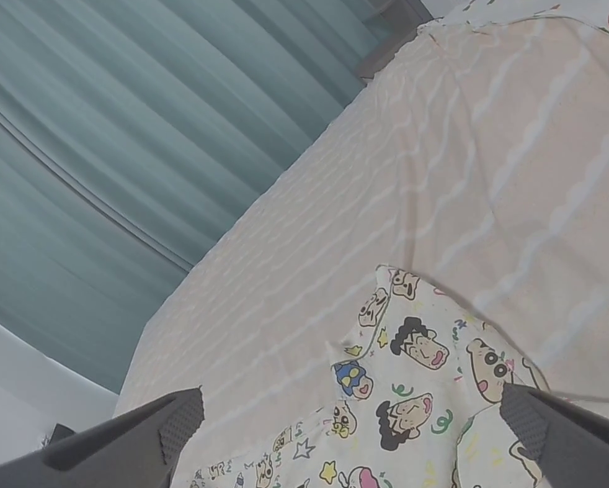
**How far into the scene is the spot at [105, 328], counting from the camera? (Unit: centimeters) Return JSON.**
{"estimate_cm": 203.0}

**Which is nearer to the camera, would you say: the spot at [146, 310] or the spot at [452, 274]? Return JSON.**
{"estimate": "spot at [452, 274]"}

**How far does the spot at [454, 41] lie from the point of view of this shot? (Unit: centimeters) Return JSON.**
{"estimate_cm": 43.4}

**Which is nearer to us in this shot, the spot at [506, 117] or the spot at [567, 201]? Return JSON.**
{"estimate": "spot at [567, 201]"}

